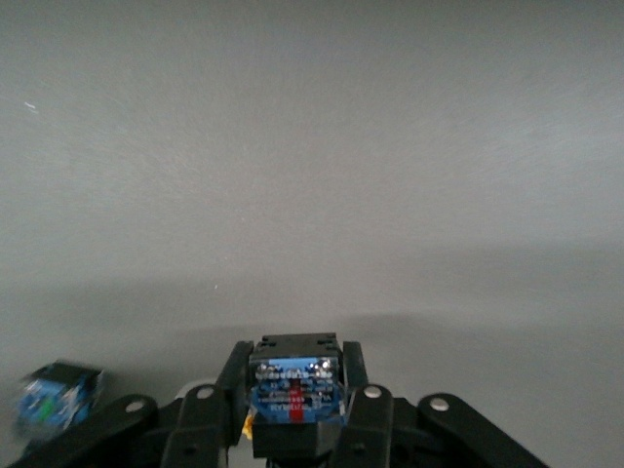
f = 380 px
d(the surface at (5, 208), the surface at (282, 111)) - 19.6 centimeters
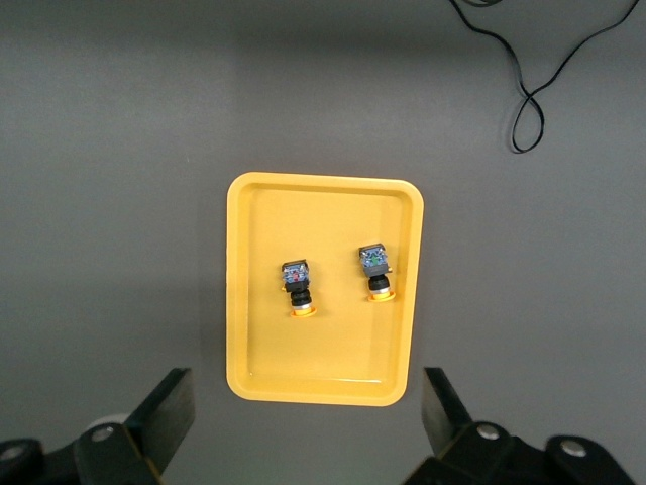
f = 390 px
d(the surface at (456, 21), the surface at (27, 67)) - 57.9 centimeters
